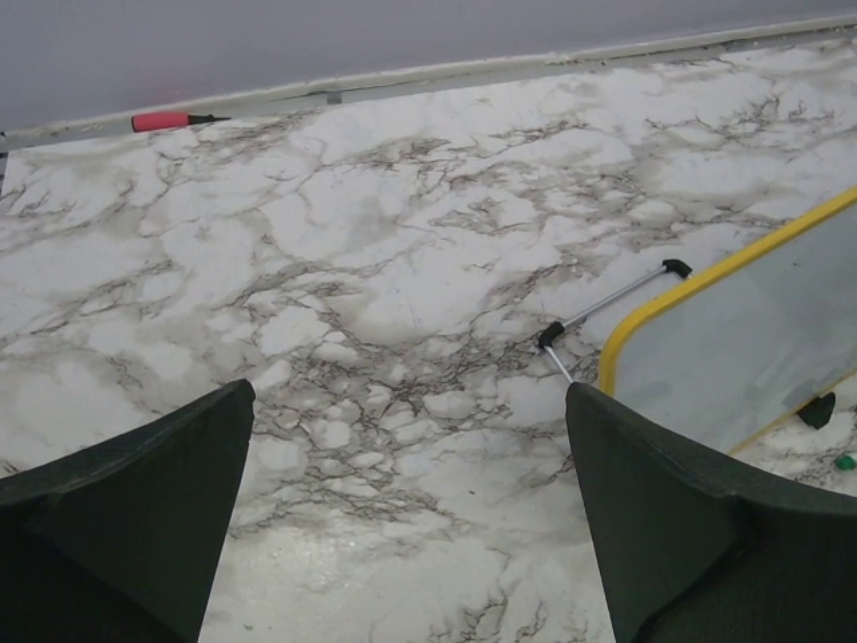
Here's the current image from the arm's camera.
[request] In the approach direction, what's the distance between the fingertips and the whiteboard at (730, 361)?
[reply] roughly 83 mm
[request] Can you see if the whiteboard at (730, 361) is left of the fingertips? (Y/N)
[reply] N
